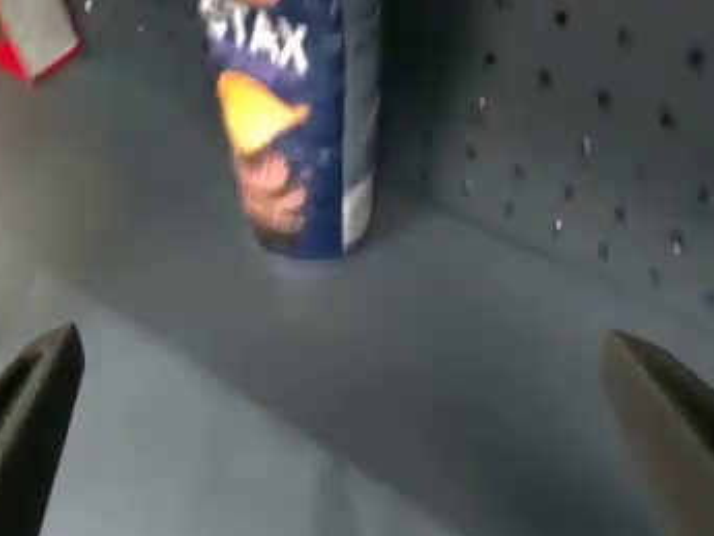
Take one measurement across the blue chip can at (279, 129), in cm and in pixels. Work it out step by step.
Actual span ≈ 6.5 cm
Opposite edges: (226, 129), (375, 129)
Span in pixels = 375 - 226 = 149 px
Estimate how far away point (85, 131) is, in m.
0.414
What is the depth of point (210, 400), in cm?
31.6
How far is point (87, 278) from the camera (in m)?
0.356
